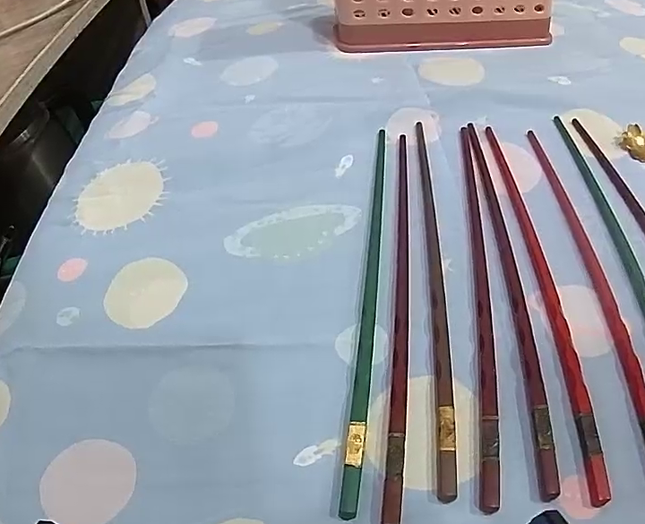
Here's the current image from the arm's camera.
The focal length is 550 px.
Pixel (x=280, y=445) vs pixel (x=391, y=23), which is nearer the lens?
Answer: Pixel (x=280, y=445)
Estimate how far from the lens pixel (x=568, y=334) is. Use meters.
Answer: 0.236m
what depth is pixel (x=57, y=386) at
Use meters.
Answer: 0.251m
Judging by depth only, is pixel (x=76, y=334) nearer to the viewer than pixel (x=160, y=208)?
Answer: Yep
